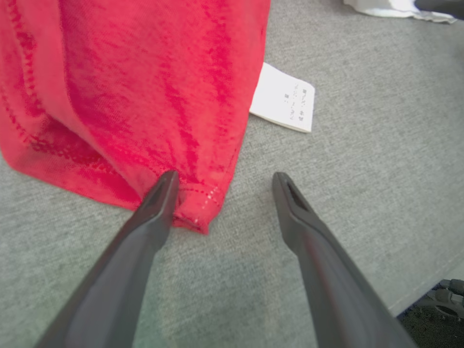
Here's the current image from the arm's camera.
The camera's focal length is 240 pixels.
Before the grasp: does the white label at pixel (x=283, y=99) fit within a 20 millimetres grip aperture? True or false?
false
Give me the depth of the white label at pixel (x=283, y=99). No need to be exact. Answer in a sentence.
The depth of the white label at pixel (x=283, y=99) is 11 centimetres.
